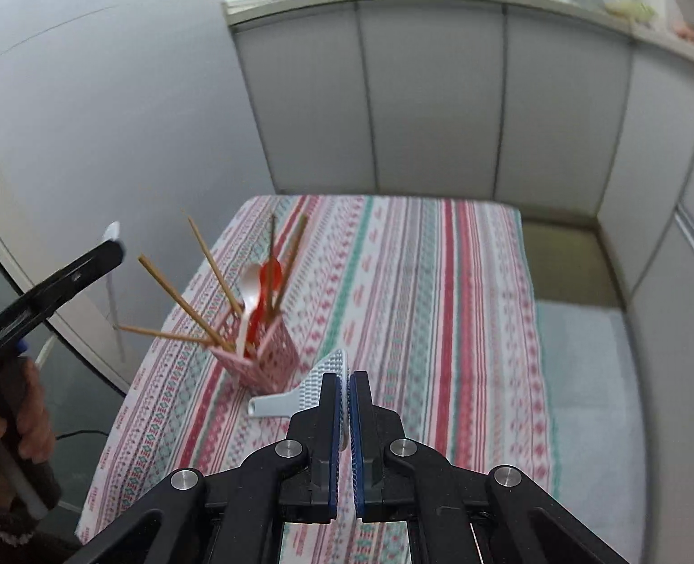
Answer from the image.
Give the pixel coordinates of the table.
(433, 281)
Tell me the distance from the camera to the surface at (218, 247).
approx. 55.0 cm
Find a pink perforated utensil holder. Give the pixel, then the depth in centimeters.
(271, 362), 32.1 cm
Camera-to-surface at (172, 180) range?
approx. 62.1 cm
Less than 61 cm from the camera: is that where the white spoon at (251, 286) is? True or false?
true
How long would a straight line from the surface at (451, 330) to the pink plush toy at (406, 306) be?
I don't see any pink plush toy in this image.
